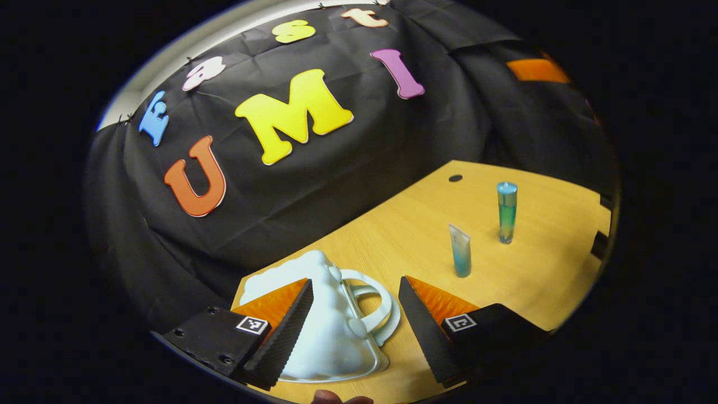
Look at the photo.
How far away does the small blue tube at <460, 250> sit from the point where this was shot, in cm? 23.2 centimetres
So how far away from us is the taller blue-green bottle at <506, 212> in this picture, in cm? 23.1 centimetres
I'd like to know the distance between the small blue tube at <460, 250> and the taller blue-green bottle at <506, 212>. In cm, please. 11.9 centimetres
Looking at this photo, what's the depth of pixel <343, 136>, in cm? 55.5 centimetres
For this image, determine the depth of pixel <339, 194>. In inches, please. 24.8 inches
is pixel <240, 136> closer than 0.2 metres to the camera No
